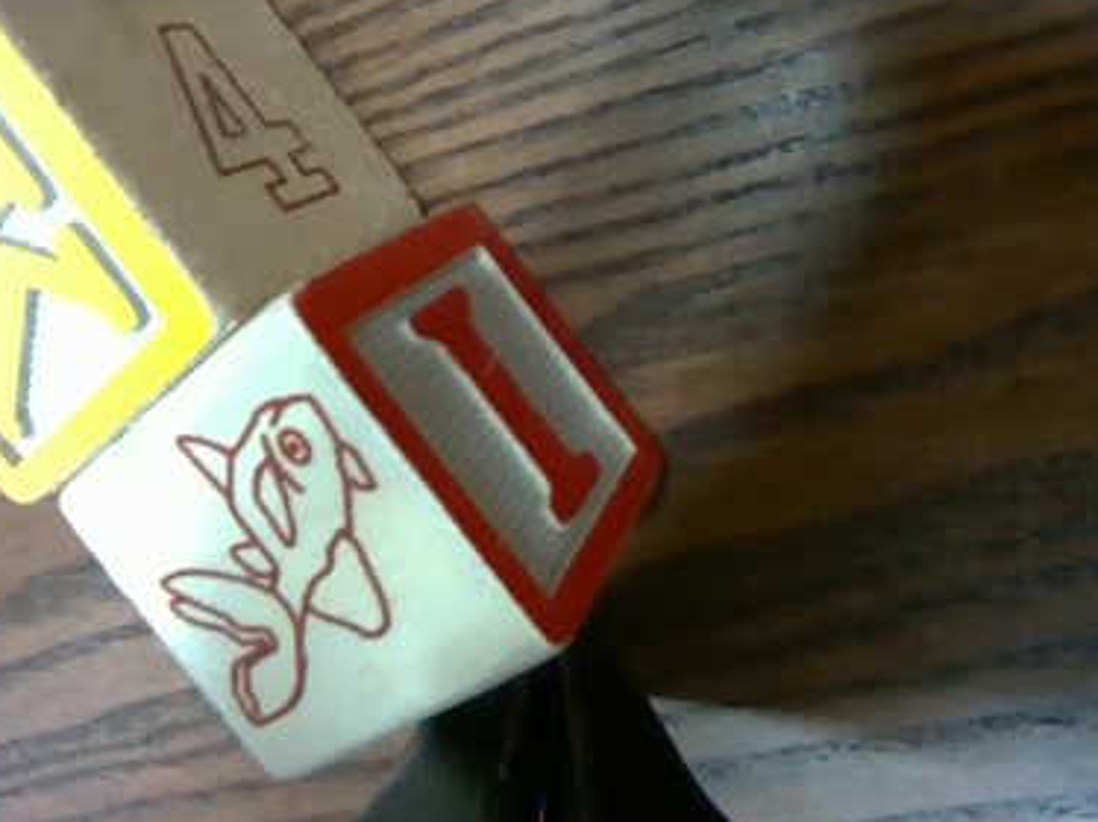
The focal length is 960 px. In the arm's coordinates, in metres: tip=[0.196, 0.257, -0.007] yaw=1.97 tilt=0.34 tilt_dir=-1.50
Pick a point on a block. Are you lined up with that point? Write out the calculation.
Block: pixel (353, 515)
Spot straight below the gripper: (552, 620)
Gap right in the image ≈ -0.005 m
Gap up in the image ≈ 0.028 m
Image right, in the arm's axes = (cos(yaw), sin(yaw)) = (cos(1.97), sin(1.97)) = (-0.389, 0.921)
Image up, in the arm's axes = (-sin(yaw), cos(yaw)) = (-0.921, -0.389)
Move = gap right × image right + gap up × image up = -0.005 × (-0.389, 0.921) + 0.028 × (-0.921, -0.389) = (-0.024, -0.015) m
Goal = tip + move = (0.196, 0.257) + (-0.024, -0.015) = (0.172, 0.242) m
Distance to move = √((-0.024)² + (-0.015)²) = 0.028 m
Lined up (within 0.02 m)? 0.028 ≥ 0.02, so no
